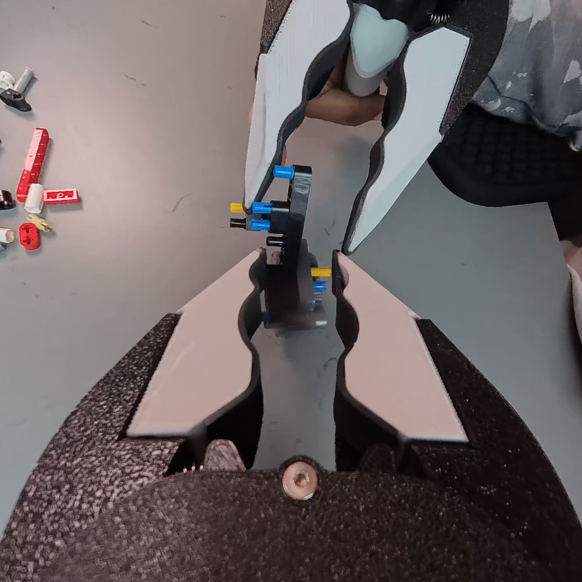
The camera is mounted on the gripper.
| distance to point (x=26, y=92) minus distance to the grey table located at (x=116, y=315) | 4.4 centimeters. |
| real distance point (x=414, y=402) to the grey table located at (x=116, y=315) | 15.6 centimeters. |
| which nearer the small black lego assembly located at (x=297, y=206) or point (x=164, y=375) | Point (x=164, y=375). |
| point (x=431, y=313) or point (x=454, y=13) farther away | Point (x=431, y=313). |
